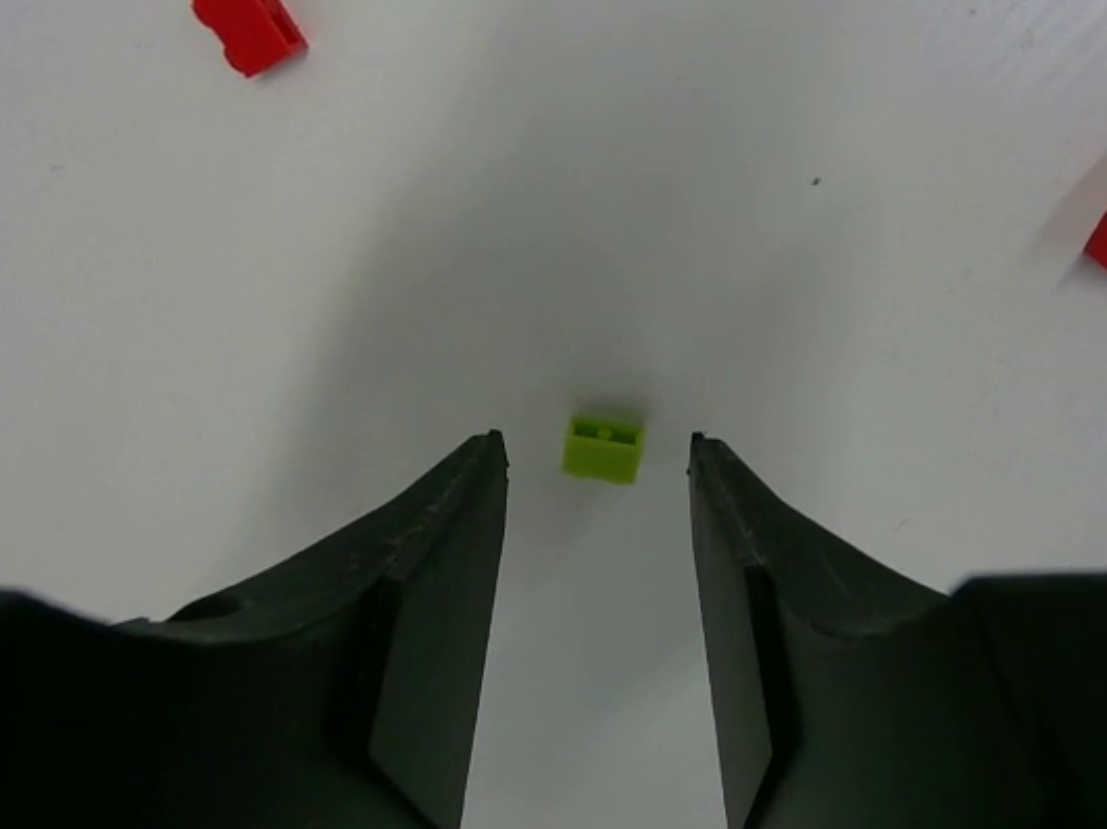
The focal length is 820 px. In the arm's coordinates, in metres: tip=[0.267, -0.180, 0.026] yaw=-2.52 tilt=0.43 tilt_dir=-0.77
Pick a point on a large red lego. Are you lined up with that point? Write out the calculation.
Large red lego: pixel (236, 3)
Spot straight below the gripper: (607, 392)
Offset right in the image: about -0.058 m
Offset up in the image: about 0.076 m
Image right, in the arm's axes = (cos(yaw), sin(yaw)) = (cos(-2.52), sin(-2.52)) = (-0.813, -0.582)
Image up, in the arm's axes = (-sin(yaw), cos(yaw)) = (0.582, -0.813)
Move = offset right * image right + offset up * image up = -0.058 * (-0.813, -0.582) + 0.076 * (0.582, -0.813) = (0.091, -0.028) m
Target = tip + move = (0.267, -0.180) + (0.091, -0.028) = (0.358, -0.208) m
Length of the move = sqrt(0.091^2 + (-0.028)^2) = 0.095 m
Lined up (within 0.02 m)? 0.095 >= 0.02, so no
